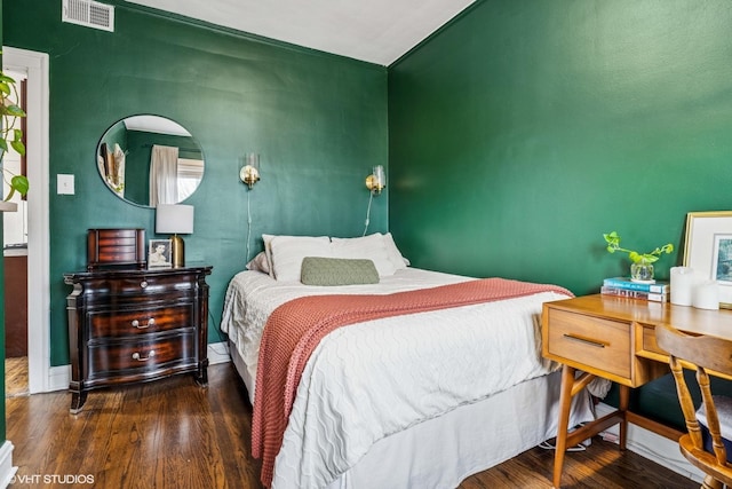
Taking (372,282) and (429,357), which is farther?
(372,282)

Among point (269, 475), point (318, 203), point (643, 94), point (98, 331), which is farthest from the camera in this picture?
point (318, 203)

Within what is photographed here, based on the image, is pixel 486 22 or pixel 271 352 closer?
pixel 271 352

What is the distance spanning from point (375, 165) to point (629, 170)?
226 centimetres

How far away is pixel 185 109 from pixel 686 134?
3143 millimetres

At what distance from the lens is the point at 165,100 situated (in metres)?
2.80

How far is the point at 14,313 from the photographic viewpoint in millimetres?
3070

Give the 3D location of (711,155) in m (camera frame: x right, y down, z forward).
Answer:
(1.48, -0.38, 1.58)

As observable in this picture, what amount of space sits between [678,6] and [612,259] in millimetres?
1189

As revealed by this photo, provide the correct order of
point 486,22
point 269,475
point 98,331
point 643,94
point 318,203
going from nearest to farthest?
point 269,475
point 643,94
point 98,331
point 486,22
point 318,203

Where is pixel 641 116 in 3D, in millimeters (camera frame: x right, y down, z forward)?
(1351, -629, 1808)

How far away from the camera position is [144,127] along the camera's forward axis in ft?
9.01

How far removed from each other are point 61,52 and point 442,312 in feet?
9.90

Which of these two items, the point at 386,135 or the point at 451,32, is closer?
the point at 451,32

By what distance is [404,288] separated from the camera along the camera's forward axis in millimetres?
2191

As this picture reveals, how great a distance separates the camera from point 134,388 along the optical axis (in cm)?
247

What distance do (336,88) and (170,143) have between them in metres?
1.56

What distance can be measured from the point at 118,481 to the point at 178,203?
189 cm

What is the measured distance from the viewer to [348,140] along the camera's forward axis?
3559 millimetres

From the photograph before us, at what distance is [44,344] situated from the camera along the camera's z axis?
2.45 meters

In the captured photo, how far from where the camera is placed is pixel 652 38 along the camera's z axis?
1750 millimetres

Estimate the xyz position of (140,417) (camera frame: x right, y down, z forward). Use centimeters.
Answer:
(-128, 98, 208)

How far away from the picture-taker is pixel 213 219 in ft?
9.75
